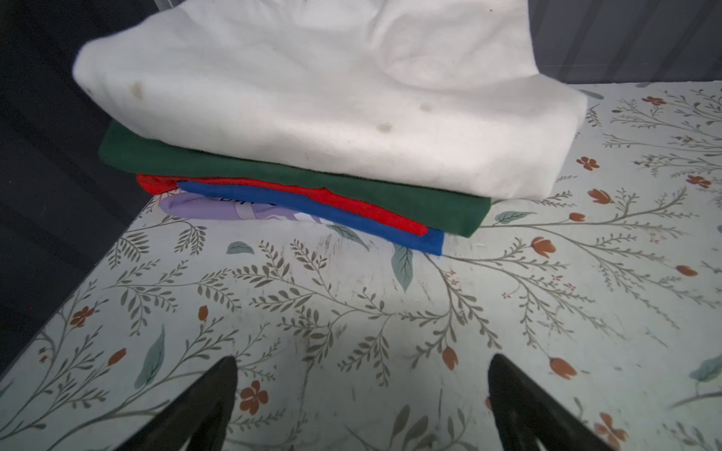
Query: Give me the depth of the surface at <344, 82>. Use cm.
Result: 15.9 centimeters.
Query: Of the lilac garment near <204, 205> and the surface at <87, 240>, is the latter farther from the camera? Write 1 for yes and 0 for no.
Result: 1
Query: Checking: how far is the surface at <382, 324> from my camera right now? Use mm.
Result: I'd say 153 millimeters.
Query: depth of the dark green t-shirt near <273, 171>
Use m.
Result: It's roughly 0.161 meters from the lens.
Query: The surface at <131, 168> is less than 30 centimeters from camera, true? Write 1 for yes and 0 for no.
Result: 1
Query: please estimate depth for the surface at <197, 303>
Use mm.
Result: Looks like 170 millimeters.
